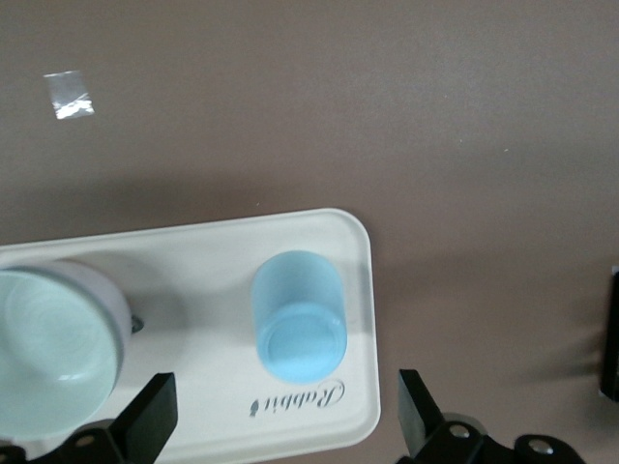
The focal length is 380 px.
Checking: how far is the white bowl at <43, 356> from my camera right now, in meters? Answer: About 0.28 meters from the camera.
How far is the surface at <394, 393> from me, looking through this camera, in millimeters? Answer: Depth: 345 millimeters.
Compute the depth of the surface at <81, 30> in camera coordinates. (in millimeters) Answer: I'd estimate 250 millimeters.
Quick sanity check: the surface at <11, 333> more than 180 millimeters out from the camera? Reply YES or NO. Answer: YES
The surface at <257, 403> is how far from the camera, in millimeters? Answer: About 331 millimeters.
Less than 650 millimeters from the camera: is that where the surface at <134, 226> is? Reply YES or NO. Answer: YES
